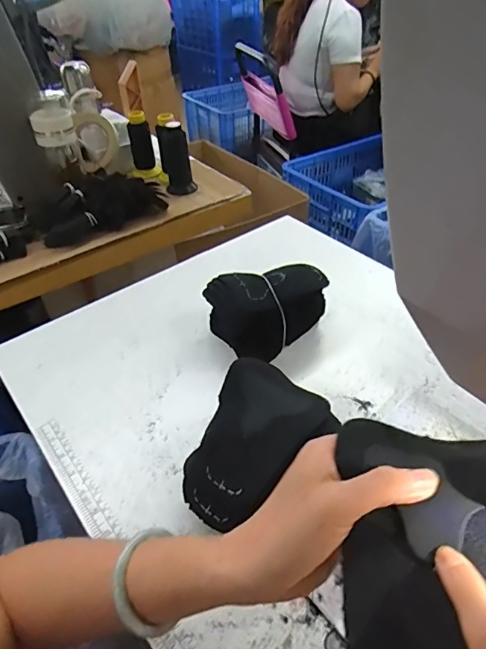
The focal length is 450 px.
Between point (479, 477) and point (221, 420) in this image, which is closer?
point (479, 477)

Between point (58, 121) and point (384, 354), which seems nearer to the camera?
point (384, 354)

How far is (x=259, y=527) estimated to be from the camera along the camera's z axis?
24.7cm

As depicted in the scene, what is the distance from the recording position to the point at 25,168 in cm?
95.9

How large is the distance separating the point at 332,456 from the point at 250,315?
0.279 m

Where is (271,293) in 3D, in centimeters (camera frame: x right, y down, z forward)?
(3.4, -3.7, 53.5)

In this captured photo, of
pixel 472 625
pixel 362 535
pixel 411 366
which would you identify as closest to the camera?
pixel 472 625

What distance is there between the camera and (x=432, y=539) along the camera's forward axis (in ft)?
0.731

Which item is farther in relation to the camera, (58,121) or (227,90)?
(227,90)

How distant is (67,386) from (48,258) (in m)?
0.274

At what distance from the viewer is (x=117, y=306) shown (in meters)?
0.633

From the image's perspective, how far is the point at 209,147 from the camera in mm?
1492

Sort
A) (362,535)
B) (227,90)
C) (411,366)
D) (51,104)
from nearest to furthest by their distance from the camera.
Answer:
(362,535), (411,366), (51,104), (227,90)

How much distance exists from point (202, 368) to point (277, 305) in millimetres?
121

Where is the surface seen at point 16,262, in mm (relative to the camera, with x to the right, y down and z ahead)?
(-357, -97, 706)

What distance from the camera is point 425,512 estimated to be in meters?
0.234

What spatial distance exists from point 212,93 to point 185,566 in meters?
2.035

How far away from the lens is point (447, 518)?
0.230 m

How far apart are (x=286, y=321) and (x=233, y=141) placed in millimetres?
1463

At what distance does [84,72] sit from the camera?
2.914 ft

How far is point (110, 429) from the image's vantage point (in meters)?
0.487

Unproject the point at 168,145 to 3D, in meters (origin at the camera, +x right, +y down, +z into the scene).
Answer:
(-0.139, -0.332, 0.831)

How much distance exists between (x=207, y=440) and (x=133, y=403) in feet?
0.455
